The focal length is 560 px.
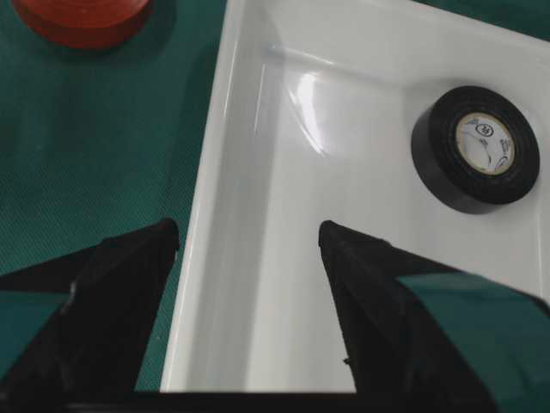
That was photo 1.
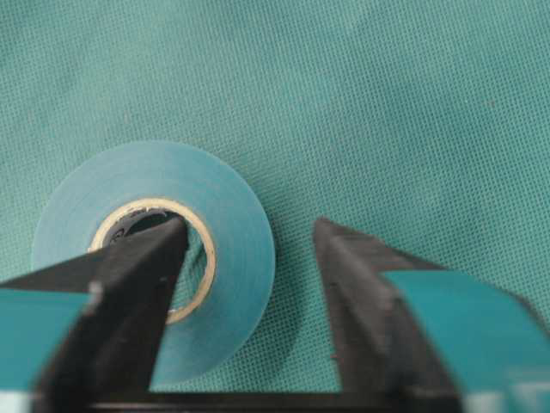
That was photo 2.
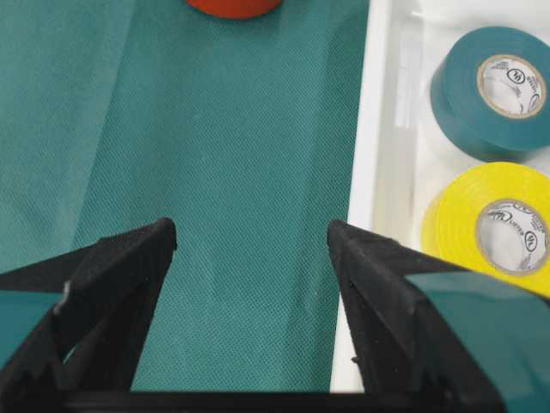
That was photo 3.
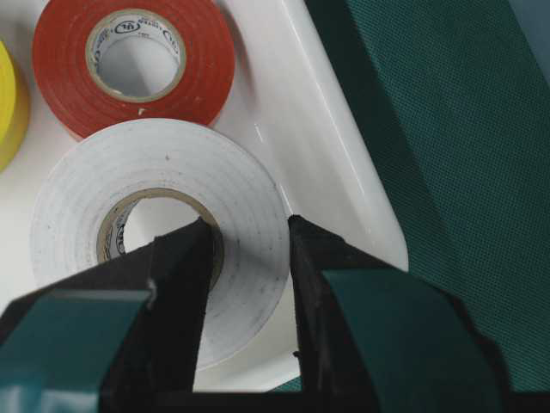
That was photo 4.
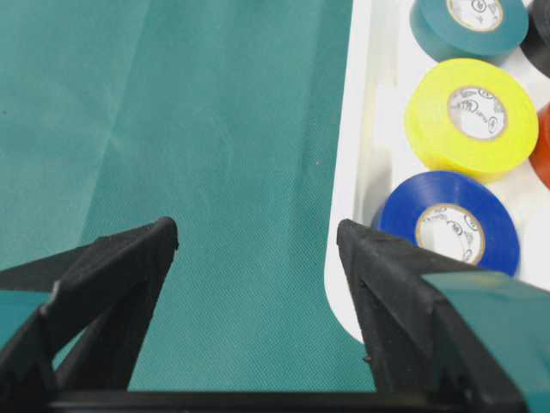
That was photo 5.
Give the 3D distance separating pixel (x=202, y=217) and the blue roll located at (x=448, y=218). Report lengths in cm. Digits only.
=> 13.2
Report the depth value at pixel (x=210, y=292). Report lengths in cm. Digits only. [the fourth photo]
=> 14.1
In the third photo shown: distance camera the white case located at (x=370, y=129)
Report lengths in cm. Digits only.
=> 23.8
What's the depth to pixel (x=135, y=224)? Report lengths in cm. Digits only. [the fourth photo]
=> 20.9
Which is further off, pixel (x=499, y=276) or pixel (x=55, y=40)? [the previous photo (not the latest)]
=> pixel (x=499, y=276)
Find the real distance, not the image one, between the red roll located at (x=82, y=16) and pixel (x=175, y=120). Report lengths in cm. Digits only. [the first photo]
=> 6.6
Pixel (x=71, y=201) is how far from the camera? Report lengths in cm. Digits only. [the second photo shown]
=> 16.4
